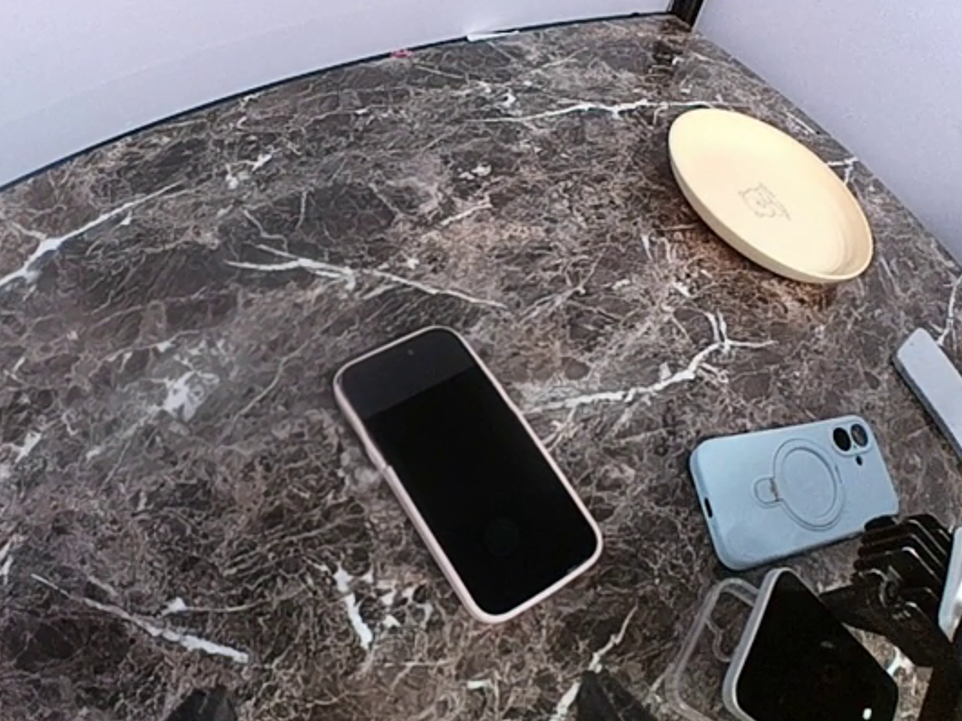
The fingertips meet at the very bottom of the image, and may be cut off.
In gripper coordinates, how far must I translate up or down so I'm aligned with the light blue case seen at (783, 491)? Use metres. Down: 0.088 metres
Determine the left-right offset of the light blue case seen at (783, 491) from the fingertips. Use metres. Right: 0.216 metres
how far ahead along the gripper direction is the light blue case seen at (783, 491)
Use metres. 0.188 metres
